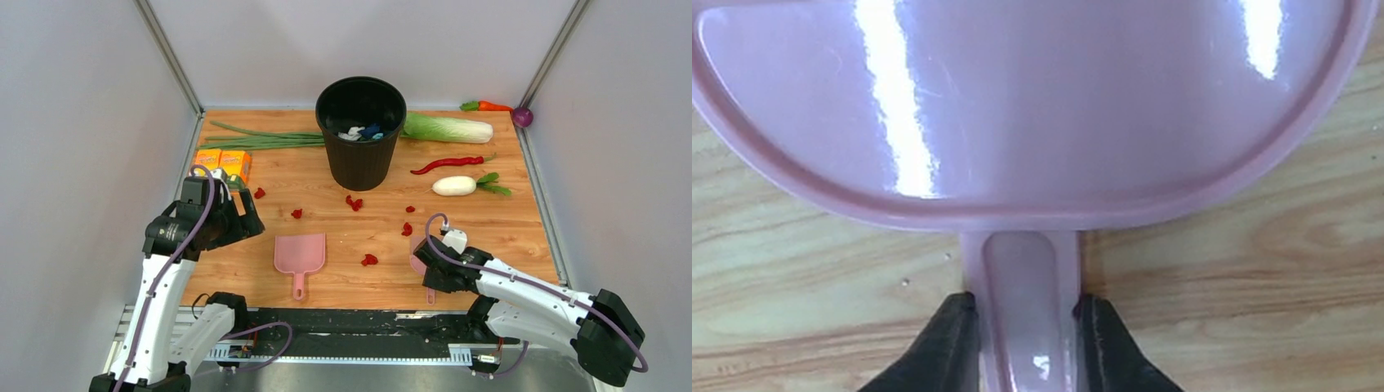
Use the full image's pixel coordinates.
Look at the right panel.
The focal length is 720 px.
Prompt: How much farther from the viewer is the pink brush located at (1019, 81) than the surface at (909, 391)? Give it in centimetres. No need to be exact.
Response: 3 centimeters

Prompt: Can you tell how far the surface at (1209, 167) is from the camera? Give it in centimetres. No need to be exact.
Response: 13 centimeters

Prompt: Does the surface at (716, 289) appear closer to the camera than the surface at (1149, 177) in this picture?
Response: no

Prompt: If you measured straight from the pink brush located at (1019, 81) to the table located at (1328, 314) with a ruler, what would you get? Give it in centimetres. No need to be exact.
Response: 8 centimeters

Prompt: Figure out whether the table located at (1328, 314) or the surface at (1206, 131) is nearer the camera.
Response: the surface at (1206, 131)

